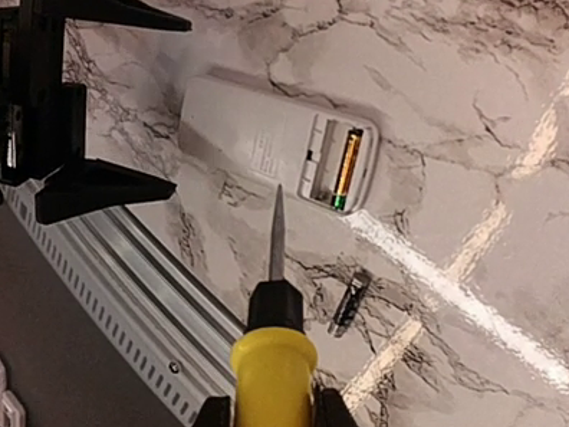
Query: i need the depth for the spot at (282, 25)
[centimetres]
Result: 28.3
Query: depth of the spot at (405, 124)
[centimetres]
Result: 25.4
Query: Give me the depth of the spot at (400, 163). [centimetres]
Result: 25.9
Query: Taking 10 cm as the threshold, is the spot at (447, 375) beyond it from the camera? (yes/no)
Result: Yes.
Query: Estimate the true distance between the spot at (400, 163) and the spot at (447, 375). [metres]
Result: 0.123
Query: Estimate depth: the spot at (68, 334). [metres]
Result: 0.475
